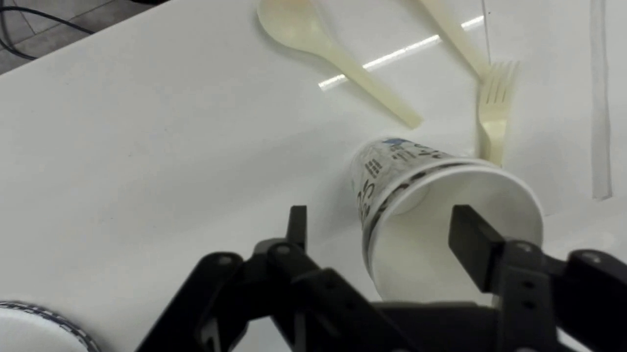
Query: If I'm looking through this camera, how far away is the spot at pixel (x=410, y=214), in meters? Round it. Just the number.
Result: 0.29
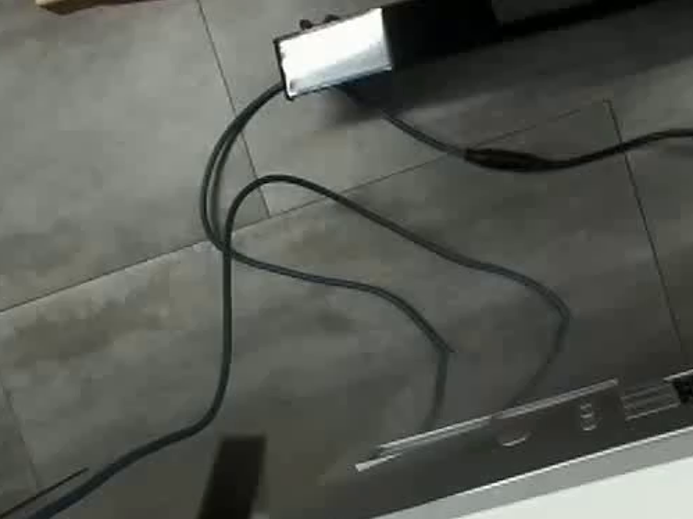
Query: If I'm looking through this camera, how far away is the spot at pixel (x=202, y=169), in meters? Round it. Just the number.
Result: 1.43
